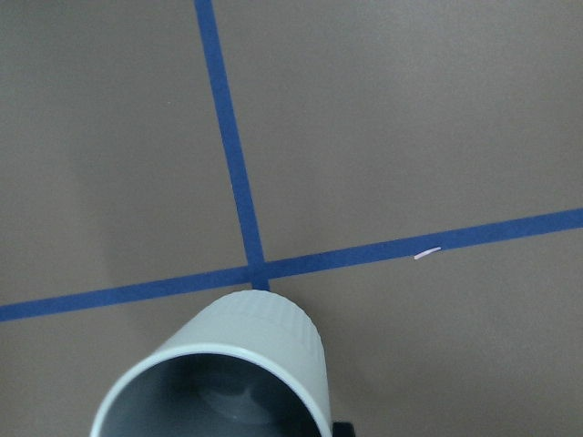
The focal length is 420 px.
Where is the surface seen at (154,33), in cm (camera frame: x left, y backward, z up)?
(7.8, -23.8, 10.4)

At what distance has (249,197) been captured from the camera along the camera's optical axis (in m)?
0.24

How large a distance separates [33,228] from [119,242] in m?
0.06

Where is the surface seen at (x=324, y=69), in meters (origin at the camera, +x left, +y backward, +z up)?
(-0.017, -0.228, 0.080)

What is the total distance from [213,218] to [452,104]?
14.3 cm

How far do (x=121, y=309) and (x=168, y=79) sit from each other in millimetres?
136

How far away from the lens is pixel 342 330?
0.769 feet

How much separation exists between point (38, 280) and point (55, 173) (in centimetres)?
6.6

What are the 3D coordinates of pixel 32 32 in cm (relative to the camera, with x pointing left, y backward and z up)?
(15.3, -24.6, 10.9)

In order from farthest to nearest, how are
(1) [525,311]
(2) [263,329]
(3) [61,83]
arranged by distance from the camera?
(3) [61,83] → (1) [525,311] → (2) [263,329]

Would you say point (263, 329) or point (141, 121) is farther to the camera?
point (141, 121)

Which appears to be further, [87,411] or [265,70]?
[87,411]

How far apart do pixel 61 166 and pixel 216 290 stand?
11.8cm

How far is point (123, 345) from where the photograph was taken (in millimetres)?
249

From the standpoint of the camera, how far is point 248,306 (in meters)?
0.18

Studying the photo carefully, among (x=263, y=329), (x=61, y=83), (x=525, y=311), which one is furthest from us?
(x=61, y=83)

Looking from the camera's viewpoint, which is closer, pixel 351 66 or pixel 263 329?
pixel 263 329

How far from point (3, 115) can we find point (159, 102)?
98 millimetres

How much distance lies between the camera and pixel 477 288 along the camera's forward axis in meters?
0.23

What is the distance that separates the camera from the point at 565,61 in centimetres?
21.5

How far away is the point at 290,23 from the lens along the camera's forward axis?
0.23 meters

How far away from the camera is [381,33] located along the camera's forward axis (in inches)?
8.83

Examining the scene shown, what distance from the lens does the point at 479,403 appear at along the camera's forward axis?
22.8 cm
